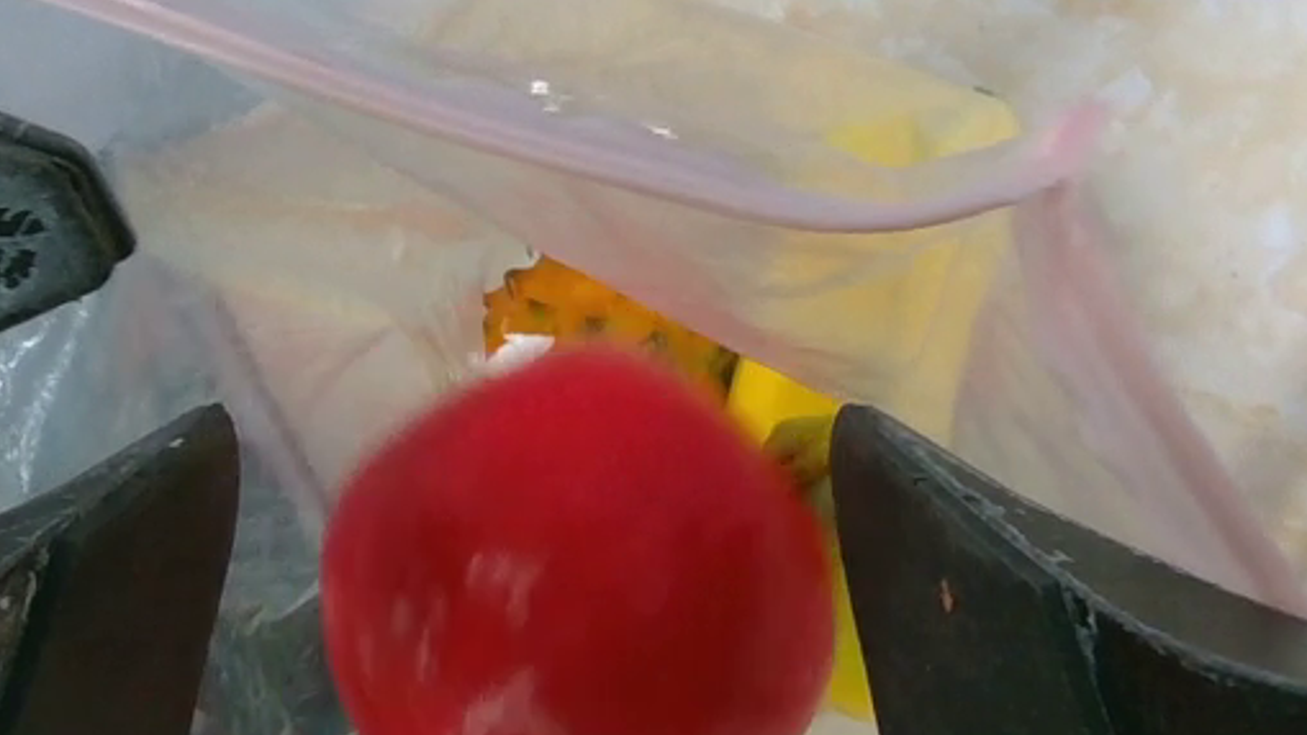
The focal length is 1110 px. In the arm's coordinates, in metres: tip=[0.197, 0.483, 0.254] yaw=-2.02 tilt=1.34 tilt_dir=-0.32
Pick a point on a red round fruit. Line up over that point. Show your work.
Red round fruit: pixel (599, 674)
Going straight down, the gripper lands at: (893, 634)
Error right in the image ≈ 0.009 m, after correcting for the viewing angle (in raw pixels, the point is left of the landing spot)
Error up in the image ≈ -0.031 m
Image right, in the arm's axes = (cos(yaw), sin(yaw)) = (cos(-2.02), sin(-2.02)) = (-0.434, -0.901)
Image up, in the arm's axes = (-sin(yaw), cos(yaw)) = (0.901, -0.434)
Move = error right * image right + error up * image up = 0.009 * (-0.434, -0.901) + (-0.031) * (0.901, -0.434) = (-0.032, 0.005) m
New position = tip + move = (0.197, 0.483) + (-0.032, 0.005) = (0.165, 0.488) m
Distance to move = sqrt((-0.032)^2 + 0.005^2) = 0.032 m
Lined up to begin with (within 0.02 m)? 0.032 >= 0.02, so no
